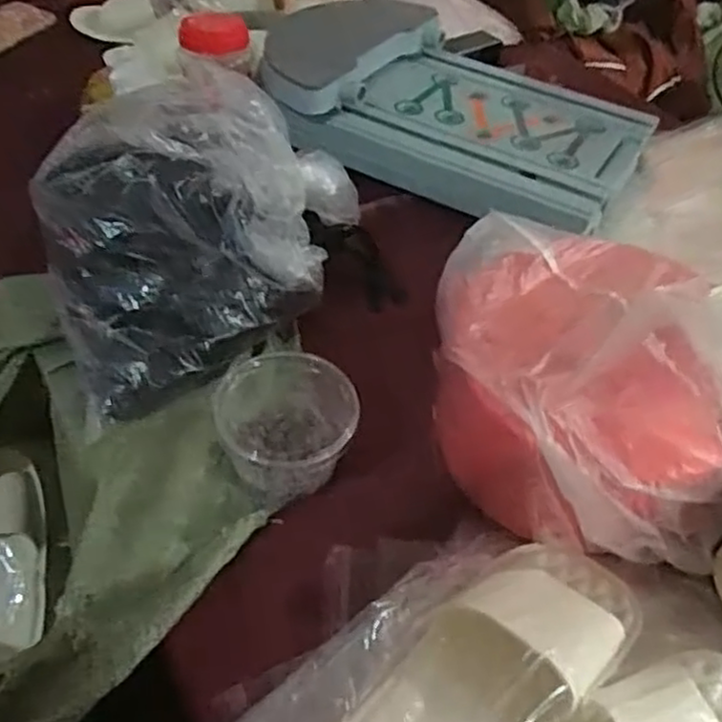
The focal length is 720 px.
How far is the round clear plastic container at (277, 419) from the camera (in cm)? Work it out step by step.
Endpoints: (279, 352), (279, 506)
True size ≈ 12.6 cm
Apparent size = 506 - 352 = 154 px
Distance from the camera = focal length * true size / apparent size = 720 * 12.6 / 154 = 58.9 cm
